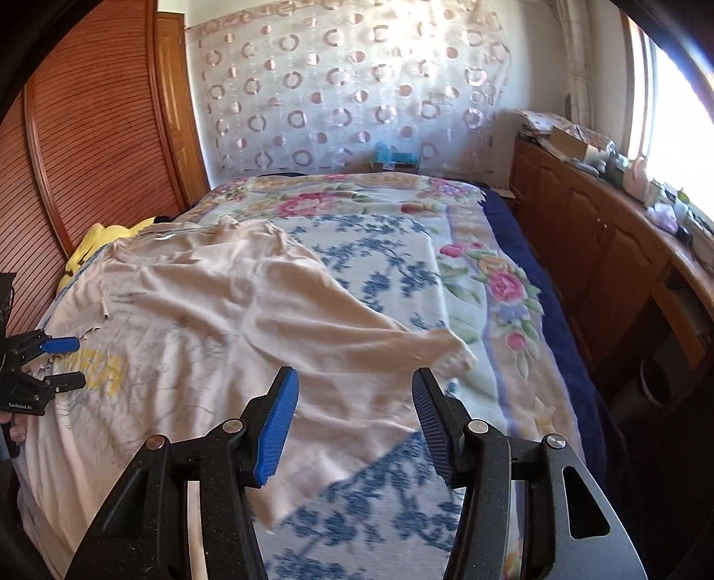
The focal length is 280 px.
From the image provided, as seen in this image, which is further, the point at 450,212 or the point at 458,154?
the point at 458,154

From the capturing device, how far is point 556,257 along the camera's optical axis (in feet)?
3.880

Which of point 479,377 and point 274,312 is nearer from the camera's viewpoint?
point 274,312

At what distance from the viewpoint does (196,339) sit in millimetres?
223

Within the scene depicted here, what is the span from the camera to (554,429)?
0.348 meters

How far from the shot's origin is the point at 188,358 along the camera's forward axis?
0.682 feet

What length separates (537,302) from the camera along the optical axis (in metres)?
0.581

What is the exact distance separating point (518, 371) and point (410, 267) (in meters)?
0.350

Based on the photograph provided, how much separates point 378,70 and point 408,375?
1958mm

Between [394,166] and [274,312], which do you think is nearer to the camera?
[274,312]

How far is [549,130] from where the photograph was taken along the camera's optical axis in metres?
1.115

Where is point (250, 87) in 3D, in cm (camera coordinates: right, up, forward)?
(-75.5, 156.9, 143.3)

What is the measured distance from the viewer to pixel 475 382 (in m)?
0.454

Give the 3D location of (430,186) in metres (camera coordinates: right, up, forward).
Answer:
(0.343, 0.534, 1.138)

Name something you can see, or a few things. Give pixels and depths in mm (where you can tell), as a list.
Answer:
- yellow plush toy (103,241)
- wooden cabinet (603,232)
- bed (491,277): 655 mm

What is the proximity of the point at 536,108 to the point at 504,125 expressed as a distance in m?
0.318

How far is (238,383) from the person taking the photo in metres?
0.189

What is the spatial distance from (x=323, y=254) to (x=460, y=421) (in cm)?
24.6
